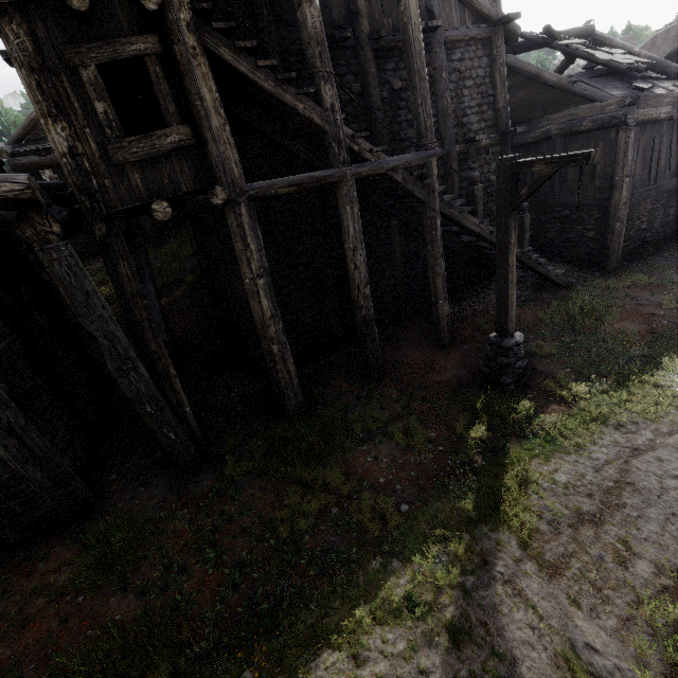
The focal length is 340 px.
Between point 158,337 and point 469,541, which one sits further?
point 158,337

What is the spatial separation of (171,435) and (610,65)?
57.0 ft

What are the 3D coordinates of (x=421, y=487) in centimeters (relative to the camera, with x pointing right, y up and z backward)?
(141, -255, -582)

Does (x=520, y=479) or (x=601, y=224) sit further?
(x=601, y=224)

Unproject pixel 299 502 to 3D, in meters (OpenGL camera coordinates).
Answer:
(-0.68, -2.81, -5.82)

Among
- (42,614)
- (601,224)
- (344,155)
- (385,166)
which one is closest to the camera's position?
(42,614)

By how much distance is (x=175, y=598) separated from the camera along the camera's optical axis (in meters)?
4.72

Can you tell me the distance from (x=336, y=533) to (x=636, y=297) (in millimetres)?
11614

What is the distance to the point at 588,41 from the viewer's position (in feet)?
42.5

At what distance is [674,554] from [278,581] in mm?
5061

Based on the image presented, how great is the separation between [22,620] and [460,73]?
15.2m

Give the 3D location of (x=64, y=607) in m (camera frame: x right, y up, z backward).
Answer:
(-3.94, -3.85, -4.86)

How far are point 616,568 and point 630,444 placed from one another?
2394 mm

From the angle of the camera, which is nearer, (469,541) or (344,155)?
(469,541)

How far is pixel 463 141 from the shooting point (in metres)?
10.8

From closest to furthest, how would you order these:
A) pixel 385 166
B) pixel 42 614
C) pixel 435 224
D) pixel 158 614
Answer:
pixel 158 614 < pixel 42 614 < pixel 385 166 < pixel 435 224

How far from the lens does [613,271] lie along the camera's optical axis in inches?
484

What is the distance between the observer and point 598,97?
11.4 meters

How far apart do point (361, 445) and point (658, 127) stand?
1491 centimetres

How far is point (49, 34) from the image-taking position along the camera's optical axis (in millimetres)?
4793

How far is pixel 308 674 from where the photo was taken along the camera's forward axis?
146 inches

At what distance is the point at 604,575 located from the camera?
13.5ft

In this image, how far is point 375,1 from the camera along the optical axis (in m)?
8.52
